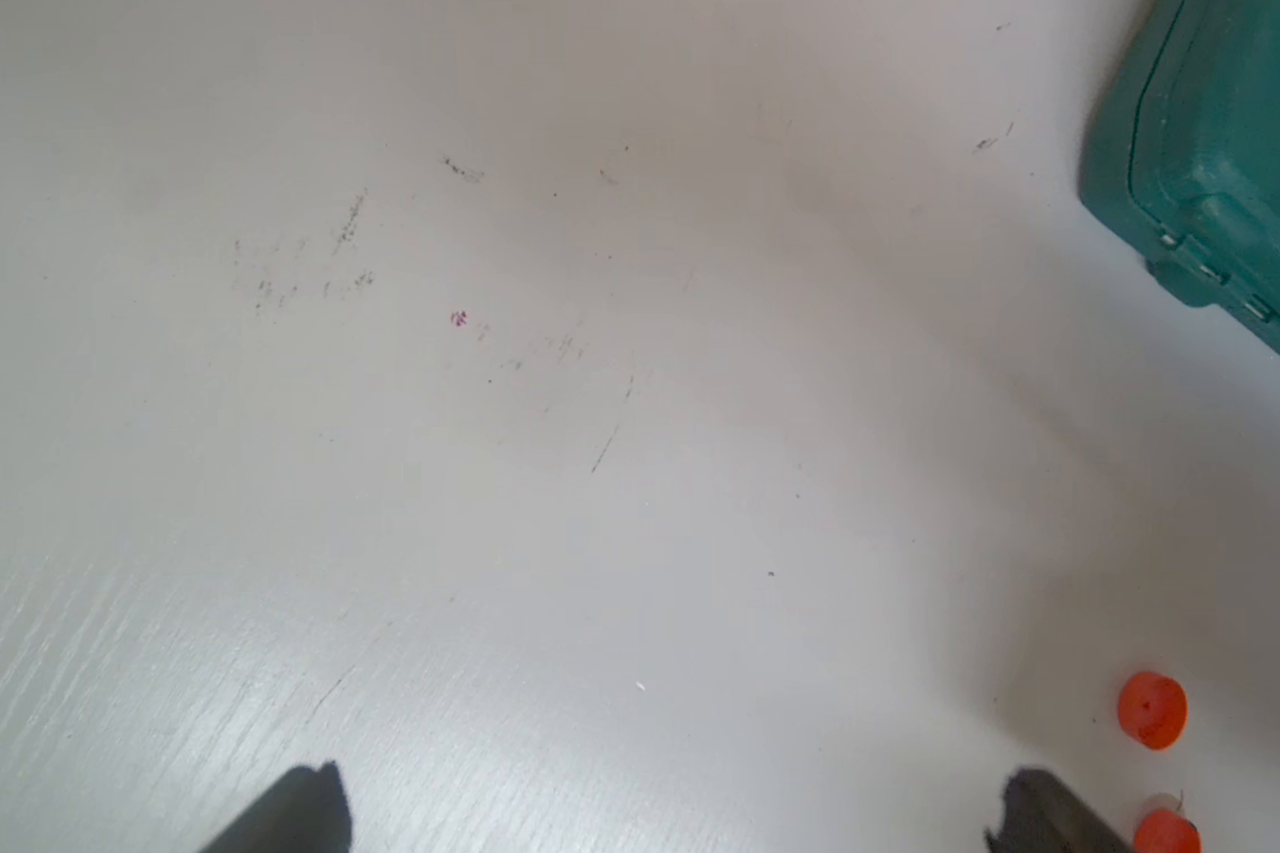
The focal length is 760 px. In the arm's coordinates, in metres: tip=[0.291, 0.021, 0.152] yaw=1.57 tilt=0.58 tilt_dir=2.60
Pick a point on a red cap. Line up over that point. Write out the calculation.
Red cap: at (1152, 699)
Going straight down, the gripper lands at: (522, 565)
Error right in the picture ≈ 0.244 m
Error up in the picture ≈ -0.064 m
Picture right, in the arm's axes = (cos(yaw), sin(yaw)) = (cos(1.57), sin(1.57)) = (0.001, 1.000)
Picture up, in the arm's axes = (-sin(yaw), cos(yaw)) = (-1.000, 0.001)
Move = error right · picture right + error up · picture up = 0.244 · (0.001, 1.000) + (-0.064) · (-1.000, 0.001) = (0.064, 0.244) m
Target = tip + move = (0.291, 0.021) + (0.064, 0.244) = (0.355, 0.265) m
Distance to move = √(0.064² + 0.244²) = 0.252 m
Lined up before moving (within 0.02 m)? 0.252 ≥ 0.02, so no
